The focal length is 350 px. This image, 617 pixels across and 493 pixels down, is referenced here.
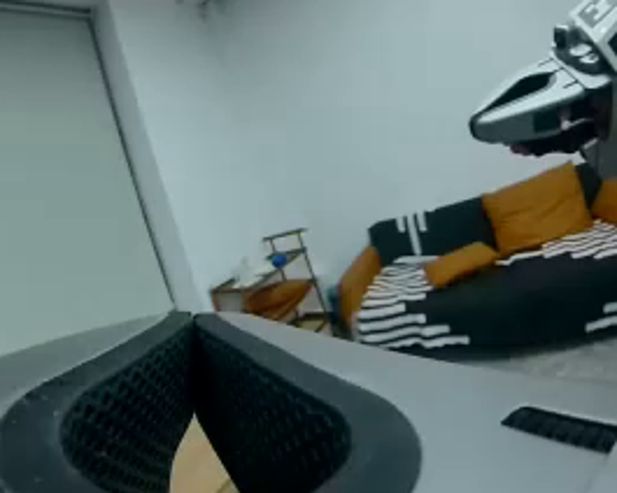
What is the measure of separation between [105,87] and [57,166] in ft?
2.105

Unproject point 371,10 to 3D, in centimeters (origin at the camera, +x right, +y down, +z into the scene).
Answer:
(49.8, -145.7, 201.1)

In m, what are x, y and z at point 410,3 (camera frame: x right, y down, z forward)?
(0.737, -1.427, 1.926)

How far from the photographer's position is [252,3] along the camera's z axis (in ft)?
7.282

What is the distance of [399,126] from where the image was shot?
2243 mm

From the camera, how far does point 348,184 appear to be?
8.166 feet

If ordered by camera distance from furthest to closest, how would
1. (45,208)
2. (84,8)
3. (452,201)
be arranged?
(452,201)
(84,8)
(45,208)

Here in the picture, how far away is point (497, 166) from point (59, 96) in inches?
100.74

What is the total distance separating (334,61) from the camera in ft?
7.262

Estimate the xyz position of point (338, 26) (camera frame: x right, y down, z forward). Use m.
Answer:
(0.284, -1.421, 2.114)

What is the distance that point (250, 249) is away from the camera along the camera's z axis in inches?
93.95

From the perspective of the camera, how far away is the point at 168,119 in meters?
1.867

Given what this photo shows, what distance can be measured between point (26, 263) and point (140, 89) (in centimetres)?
115.3

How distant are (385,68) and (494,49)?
67.0 centimetres

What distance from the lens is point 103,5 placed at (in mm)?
1532

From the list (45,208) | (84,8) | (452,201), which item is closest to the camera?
(45,208)

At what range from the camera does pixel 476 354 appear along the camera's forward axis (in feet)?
5.901

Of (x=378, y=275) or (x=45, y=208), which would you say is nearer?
(x=45, y=208)

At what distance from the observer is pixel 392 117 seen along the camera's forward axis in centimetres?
223.7

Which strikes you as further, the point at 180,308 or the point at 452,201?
the point at 452,201

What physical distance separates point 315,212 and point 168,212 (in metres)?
1.135

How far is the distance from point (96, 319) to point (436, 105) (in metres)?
2.266

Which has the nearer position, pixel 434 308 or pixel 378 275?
pixel 434 308
